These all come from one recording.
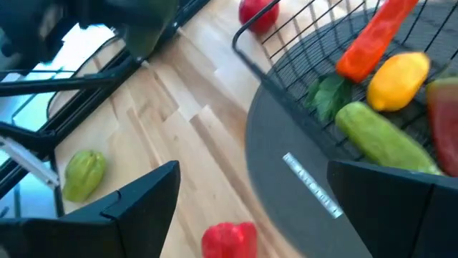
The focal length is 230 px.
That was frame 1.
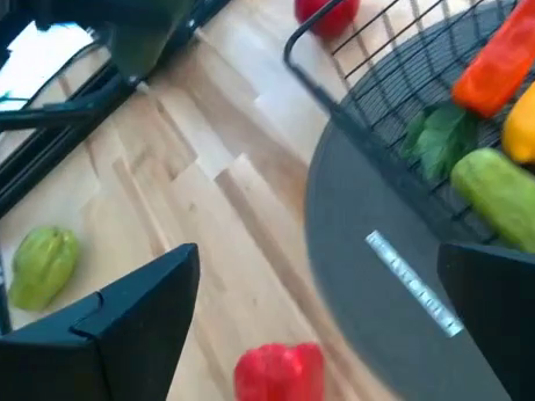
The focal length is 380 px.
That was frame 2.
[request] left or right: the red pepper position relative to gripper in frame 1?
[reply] Right.
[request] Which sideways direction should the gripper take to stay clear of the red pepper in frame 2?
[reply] Left.
